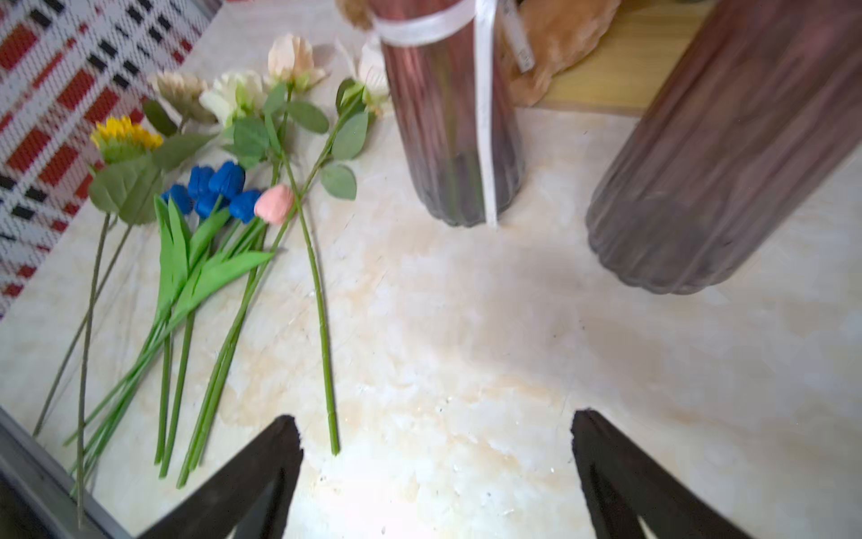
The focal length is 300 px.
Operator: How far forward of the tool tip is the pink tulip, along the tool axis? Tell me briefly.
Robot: Around 26.4cm forward.
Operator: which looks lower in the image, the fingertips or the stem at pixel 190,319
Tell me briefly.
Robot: The fingertips are lower in the image.
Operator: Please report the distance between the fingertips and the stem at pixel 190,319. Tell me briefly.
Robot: Close to 37.3cm.
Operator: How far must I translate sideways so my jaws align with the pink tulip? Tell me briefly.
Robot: Maybe 18.1cm left.
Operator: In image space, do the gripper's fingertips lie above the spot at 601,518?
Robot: Yes.
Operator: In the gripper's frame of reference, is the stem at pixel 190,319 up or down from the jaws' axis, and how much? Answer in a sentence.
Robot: You'd move 11.7cm down.
